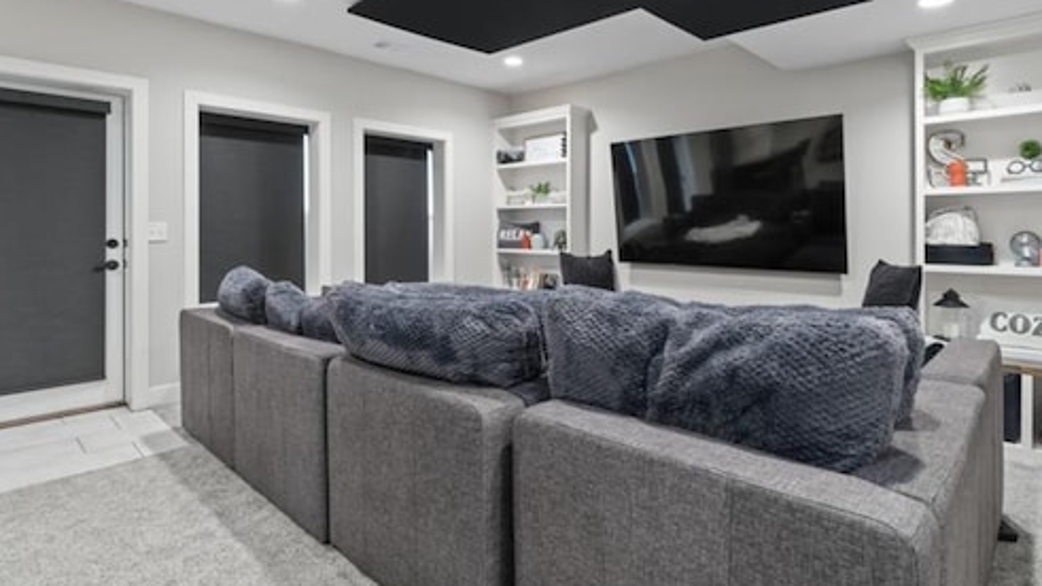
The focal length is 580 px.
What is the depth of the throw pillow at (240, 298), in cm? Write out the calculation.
Endpoints: (243, 265), (243, 322)
Physical span ≈ 25.0 cm
Span in pixels = 322 - 265 = 57 px
Distance = focal length * physical span / span in pixels = 580 * 25.0 / 57 = 254.4 cm
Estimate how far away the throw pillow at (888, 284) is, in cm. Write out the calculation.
Endpoints: (866, 284), (922, 284)
Physical span ≈ 30.4 cm
Span in pixels = 922 - 866 = 56 px
Distance = focal length * physical span / span in pixels = 580 * 30.4 / 56 = 314.9 cm
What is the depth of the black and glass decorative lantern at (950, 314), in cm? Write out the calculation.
Endpoints: (951, 288), (951, 340)
Physical span ≈ 30.9 cm
Span in pixels = 340 - 288 = 52 px
Distance = focal length * physical span / span in pixels = 580 * 30.9 / 52 = 344.7 cm
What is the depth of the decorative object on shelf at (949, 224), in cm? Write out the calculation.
Endpoints: (924, 227), (979, 228)
Physical span ≈ 32.7 cm
Span in pixels = sqrt((979 - 924)^2 + (228 - 227)^2) = 55 px
Distance = focal length * physical span / span in pixels = 580 * 32.7 / 55 = 344.8 cm
